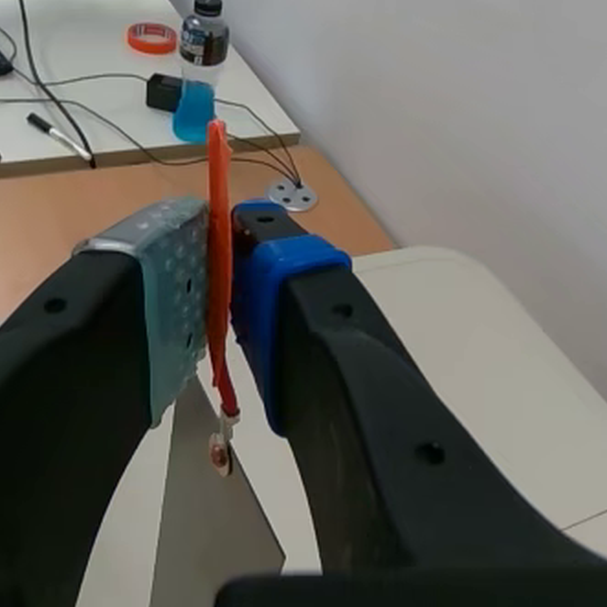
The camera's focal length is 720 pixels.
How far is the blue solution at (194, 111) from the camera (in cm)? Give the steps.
Physical size ~ 9.1 cm
Edges: (186, 139), (204, 83)
Apparent size = sqrt((204 - 186)**2 + (139 - 83)**2) = 59 px
Distance = focal length * physical size / apparent size = 720 * 9.1 / 59 = 111.1 cm
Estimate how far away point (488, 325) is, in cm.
60.1
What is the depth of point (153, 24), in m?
1.380
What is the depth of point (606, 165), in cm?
68.9
